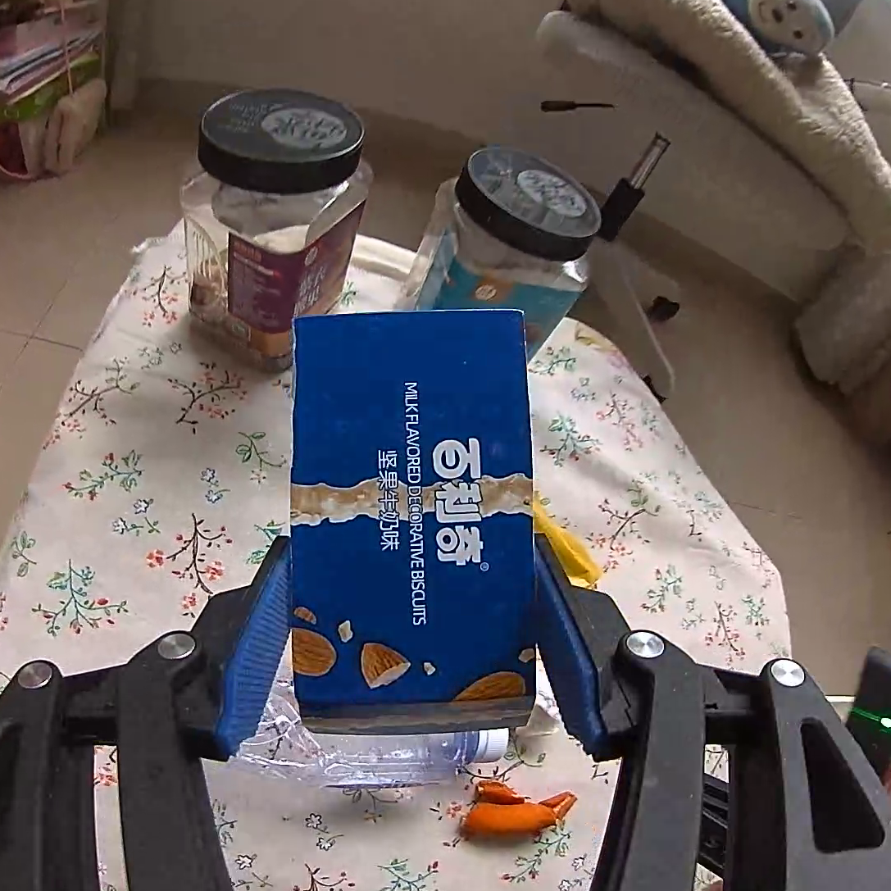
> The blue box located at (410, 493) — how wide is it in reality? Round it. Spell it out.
five centimetres
